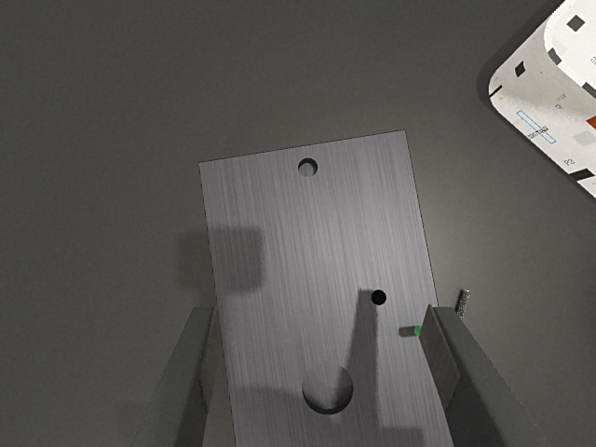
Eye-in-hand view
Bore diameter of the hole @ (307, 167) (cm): 1
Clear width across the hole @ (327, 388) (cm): 2
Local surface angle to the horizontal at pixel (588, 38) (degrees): 0
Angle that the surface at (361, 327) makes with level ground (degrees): 0
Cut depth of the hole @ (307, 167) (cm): 1
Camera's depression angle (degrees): 84
